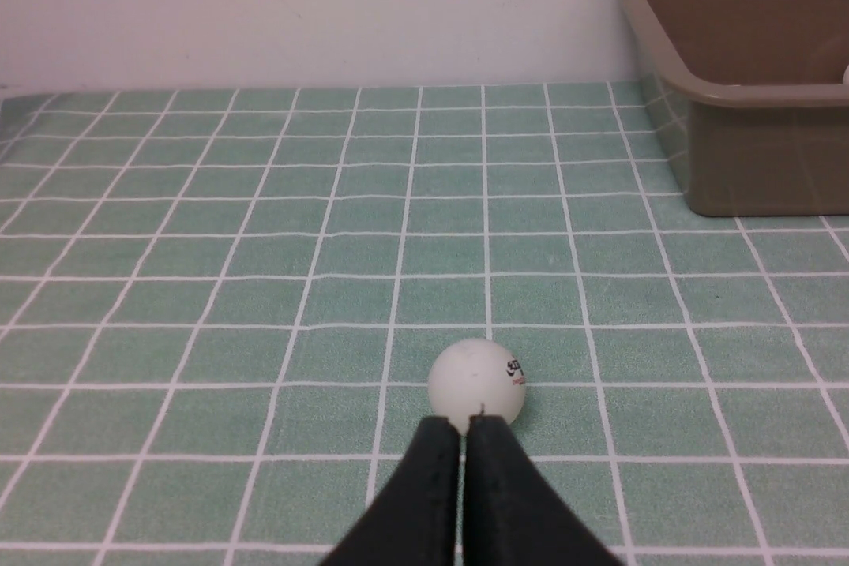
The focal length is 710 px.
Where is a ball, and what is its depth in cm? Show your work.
Position in the image: (476, 373)
Endpoints: (428, 396), (523, 372)
Apparent size = √((523 - 428)² + (396 - 372)²) = 98 px
Real size ≈ 3.8 cm
Distance from the camera = focal length × real size / apparent size = 710 × 3.8 / 98 = 27.5 cm
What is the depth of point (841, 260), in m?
0.36
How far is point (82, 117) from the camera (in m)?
0.51
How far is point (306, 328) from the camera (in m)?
0.33
